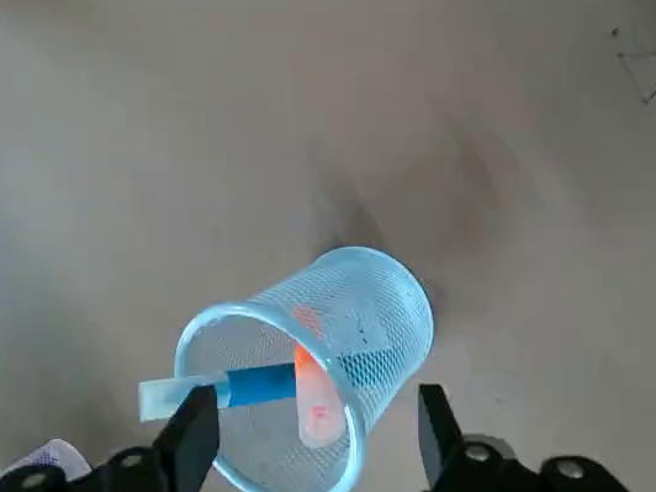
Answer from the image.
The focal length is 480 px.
[request] how far away is the spot at pixel (354, 102) from the camera in this shot
Reply in plain English.
[reply] Estimated at 23.9 cm.
[request] Along the viewing direction, how far away is the spot at pixel (101, 454)? Reply in plain English.
[reply] Depth: 44.7 cm.
[request] how far away is the spot at pixel (453, 57) from the camera in this shot
Reply in plain English.
[reply] Looks like 21.0 cm.
[request] Straight-line distance, the spot at pixel (354, 102) to the spot at pixel (264, 343)? Reply in plain English.
[reply] Just about 12.6 cm.
